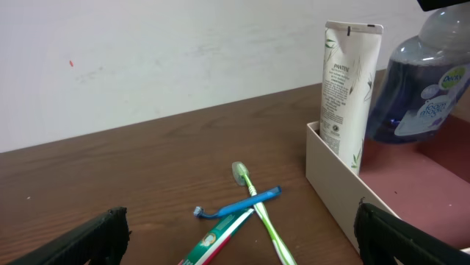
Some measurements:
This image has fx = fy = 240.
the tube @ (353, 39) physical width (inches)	2.0
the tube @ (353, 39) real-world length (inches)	5.2
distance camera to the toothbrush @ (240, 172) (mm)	365
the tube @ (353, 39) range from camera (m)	0.222
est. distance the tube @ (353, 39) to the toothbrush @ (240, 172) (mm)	231
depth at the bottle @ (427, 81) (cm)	21.1
